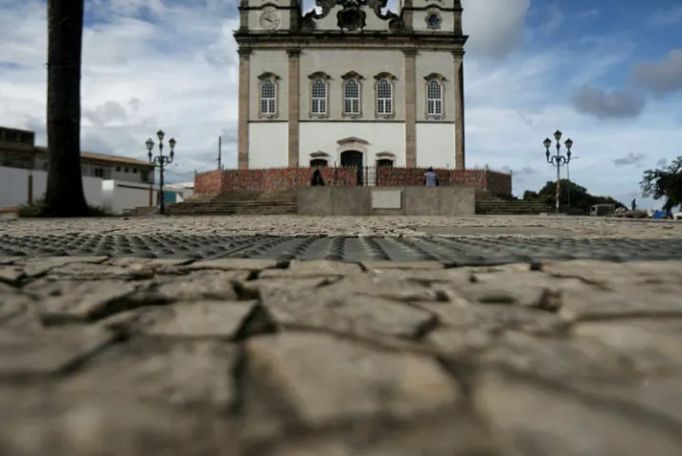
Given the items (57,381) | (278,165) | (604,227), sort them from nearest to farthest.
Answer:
1. (57,381)
2. (604,227)
3. (278,165)

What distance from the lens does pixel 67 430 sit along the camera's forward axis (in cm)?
57

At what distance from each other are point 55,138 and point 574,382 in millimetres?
9167

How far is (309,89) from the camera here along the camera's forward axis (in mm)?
28429

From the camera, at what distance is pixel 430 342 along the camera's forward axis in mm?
827

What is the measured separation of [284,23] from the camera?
28.7 metres

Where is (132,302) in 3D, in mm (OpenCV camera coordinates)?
(-462, 164, 1084)

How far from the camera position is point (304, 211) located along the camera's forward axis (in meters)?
12.3

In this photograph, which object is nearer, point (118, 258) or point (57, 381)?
point (57, 381)

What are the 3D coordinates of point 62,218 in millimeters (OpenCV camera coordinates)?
(-4484, -157, 7862)

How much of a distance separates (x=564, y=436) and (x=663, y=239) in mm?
3293

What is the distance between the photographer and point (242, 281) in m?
1.34

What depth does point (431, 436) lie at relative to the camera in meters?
0.58

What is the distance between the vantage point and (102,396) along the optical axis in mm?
645

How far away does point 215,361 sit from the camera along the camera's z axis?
750mm

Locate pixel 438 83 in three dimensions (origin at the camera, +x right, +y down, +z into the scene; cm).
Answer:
(585, -866, 2828)

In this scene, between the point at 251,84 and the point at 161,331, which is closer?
the point at 161,331

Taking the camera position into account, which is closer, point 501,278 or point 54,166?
point 501,278

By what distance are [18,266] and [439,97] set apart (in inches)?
1130

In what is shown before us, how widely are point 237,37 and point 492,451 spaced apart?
30813 millimetres

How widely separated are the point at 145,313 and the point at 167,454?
497mm

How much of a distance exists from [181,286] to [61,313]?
310mm

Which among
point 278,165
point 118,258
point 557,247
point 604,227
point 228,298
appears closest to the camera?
point 228,298
